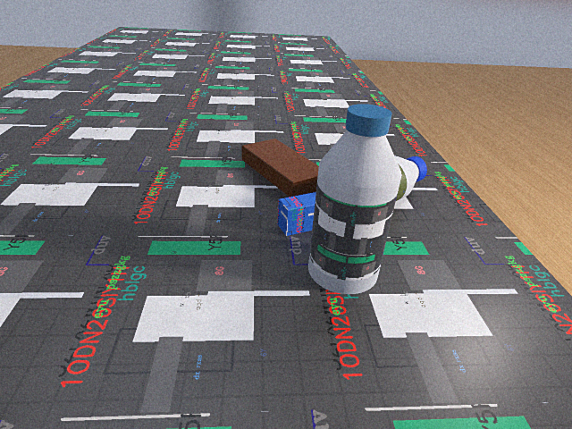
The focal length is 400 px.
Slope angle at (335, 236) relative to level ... 90 degrees
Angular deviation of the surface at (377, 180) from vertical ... 32 degrees
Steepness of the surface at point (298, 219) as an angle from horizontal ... 90 degrees
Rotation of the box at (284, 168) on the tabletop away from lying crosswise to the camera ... 56 degrees
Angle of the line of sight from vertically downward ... 57 degrees
